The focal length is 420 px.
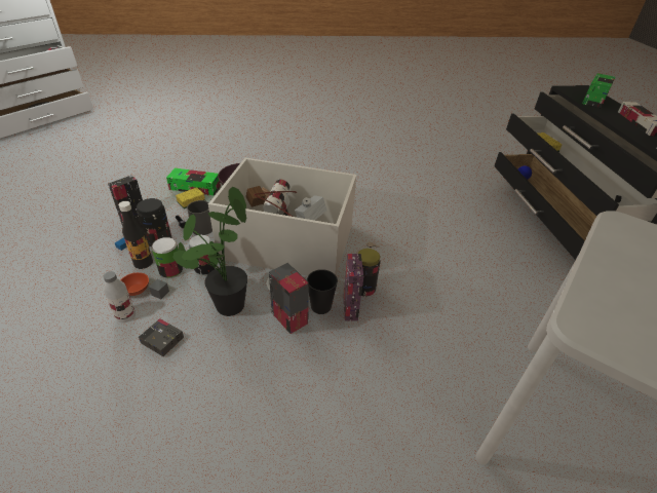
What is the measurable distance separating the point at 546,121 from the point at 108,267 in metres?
1.69

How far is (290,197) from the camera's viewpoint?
1550mm

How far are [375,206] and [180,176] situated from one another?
78.5 centimetres

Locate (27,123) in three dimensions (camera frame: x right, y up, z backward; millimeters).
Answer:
(-1433, 583, -2017)

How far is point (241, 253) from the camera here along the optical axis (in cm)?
137.0

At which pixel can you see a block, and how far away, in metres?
(312, 209), 1.423 metres

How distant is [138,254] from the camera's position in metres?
1.32

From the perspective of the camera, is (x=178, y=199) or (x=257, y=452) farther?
(x=178, y=199)

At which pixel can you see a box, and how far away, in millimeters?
[288,297], 1092 millimeters

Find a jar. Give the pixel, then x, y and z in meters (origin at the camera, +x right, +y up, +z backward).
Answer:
(370,270), at (0.121, -0.070, -1.233)

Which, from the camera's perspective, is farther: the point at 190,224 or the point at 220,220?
the point at 190,224

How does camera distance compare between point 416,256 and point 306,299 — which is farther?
point 416,256

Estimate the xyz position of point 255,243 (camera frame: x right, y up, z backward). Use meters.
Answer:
(-0.230, 0.008, -1.331)

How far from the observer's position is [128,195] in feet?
4.73

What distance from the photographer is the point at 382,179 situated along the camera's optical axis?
1.85m

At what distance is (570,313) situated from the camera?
2.198 feet

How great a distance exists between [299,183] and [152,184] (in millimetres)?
664

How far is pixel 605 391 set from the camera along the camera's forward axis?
3.572 ft

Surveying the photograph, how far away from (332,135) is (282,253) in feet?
3.37

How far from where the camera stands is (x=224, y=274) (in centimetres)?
117.2
